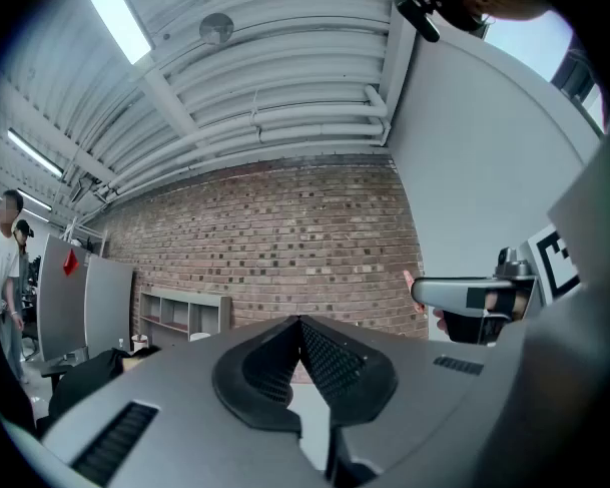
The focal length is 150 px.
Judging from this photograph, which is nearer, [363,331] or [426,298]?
[363,331]

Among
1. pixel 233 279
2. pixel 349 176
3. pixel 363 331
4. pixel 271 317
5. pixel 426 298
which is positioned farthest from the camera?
pixel 349 176

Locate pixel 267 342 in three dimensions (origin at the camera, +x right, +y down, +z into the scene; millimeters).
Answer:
(-19, 50, 68)

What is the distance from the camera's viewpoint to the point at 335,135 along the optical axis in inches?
43.48

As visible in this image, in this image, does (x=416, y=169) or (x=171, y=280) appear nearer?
(x=416, y=169)

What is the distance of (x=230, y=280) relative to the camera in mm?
988

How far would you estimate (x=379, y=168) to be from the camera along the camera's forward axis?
117.6cm

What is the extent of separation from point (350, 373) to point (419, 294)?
0.13 m

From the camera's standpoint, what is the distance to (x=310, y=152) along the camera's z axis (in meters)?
1.26

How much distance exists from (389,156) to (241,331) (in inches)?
65.28

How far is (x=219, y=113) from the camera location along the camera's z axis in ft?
3.30

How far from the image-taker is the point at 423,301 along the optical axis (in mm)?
131

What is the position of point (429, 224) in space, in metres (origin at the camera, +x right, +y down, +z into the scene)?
(0.847, -0.130, 0.870)

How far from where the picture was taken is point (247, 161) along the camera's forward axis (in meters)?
1.29

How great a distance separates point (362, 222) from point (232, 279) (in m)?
1.00

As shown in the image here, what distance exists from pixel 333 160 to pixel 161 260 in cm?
181.2

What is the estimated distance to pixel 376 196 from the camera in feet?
3.60

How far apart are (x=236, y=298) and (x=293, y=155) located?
1.28 m

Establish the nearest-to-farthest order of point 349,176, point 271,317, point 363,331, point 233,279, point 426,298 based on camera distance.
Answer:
point 363,331, point 426,298, point 271,317, point 233,279, point 349,176

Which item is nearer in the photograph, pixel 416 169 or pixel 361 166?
pixel 416 169

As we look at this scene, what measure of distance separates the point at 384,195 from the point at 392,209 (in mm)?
131

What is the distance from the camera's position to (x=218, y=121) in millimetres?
1069

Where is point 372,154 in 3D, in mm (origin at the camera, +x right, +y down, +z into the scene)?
(627, -825, 1227)
